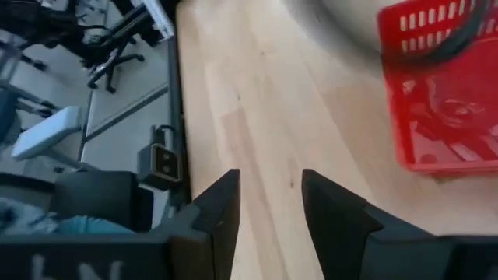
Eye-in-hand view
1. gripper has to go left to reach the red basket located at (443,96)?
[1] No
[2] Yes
[1]
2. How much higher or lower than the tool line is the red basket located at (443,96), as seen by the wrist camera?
1.6 cm up
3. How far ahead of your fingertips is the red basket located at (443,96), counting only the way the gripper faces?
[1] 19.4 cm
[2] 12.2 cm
[2]
